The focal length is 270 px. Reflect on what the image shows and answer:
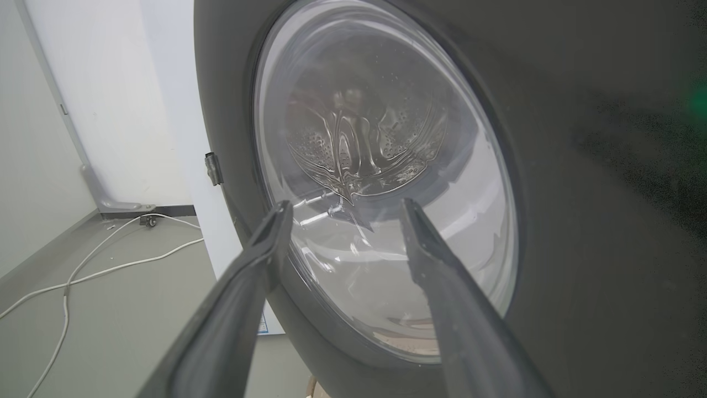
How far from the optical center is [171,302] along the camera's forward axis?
2.450 feet

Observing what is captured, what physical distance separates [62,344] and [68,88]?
0.818m

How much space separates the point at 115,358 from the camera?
1.976 feet

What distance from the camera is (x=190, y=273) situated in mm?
845

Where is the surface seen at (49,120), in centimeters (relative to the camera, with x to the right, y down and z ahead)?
(-102.3, -24.4, 86.1)

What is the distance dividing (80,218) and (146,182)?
0.277m

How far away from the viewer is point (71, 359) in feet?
1.953

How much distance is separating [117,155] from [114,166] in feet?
0.179

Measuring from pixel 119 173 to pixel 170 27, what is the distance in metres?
0.987

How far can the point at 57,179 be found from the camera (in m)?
0.900

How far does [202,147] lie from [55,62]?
0.944 m

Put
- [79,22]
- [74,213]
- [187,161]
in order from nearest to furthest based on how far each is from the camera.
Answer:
[187,161]
[79,22]
[74,213]

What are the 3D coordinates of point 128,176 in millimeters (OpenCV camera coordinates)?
(-876, -62, 1041)

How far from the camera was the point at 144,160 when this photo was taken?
1.012 m

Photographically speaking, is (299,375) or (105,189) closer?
(299,375)

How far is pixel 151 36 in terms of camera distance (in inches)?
13.11

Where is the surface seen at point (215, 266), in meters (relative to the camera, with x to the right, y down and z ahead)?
(-0.260, 0.144, 0.514)

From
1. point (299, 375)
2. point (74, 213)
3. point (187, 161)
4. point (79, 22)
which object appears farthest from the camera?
point (74, 213)

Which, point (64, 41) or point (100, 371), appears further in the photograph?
point (64, 41)

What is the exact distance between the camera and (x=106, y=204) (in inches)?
41.75

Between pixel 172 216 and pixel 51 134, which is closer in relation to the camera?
pixel 51 134

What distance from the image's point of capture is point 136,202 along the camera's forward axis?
3.588 feet

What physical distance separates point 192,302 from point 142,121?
665 mm
